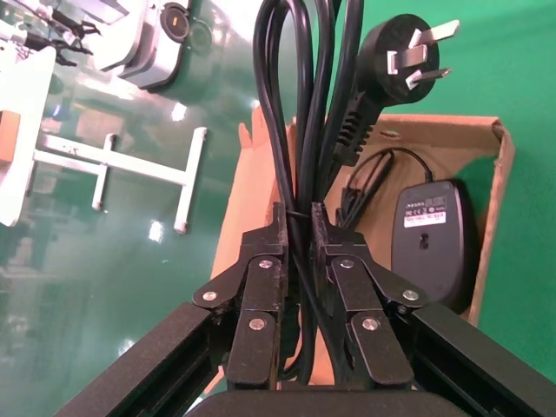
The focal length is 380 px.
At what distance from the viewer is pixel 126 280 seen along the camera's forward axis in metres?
2.047

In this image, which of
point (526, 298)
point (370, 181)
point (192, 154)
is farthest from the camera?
point (192, 154)

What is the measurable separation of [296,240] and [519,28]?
254 millimetres

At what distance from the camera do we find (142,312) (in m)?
1.901

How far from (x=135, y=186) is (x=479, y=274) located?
2124 mm

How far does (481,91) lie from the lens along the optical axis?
0.946 feet

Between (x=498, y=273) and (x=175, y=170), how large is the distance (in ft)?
5.700

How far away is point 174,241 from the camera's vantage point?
184.7cm

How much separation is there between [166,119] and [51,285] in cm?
140.1

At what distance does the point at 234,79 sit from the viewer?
1819 millimetres

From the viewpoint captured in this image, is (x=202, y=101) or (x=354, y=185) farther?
(x=202, y=101)

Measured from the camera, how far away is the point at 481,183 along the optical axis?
279 millimetres

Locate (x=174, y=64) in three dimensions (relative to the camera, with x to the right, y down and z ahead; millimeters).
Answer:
(-585, -810, 2130)

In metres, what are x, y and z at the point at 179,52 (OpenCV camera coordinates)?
(-0.559, -0.883, 2.141)

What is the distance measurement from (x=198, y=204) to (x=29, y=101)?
781mm

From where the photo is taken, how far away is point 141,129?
226.0 centimetres

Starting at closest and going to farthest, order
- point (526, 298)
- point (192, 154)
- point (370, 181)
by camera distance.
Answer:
point (526, 298)
point (370, 181)
point (192, 154)

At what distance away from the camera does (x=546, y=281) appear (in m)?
0.245

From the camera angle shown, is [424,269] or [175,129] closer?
[424,269]

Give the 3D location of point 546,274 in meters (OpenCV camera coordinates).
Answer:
(0.176, 0.044, 0.245)

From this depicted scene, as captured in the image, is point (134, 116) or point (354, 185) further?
point (134, 116)

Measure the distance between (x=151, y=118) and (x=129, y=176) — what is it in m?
0.367

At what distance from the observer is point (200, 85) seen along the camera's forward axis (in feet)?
6.502
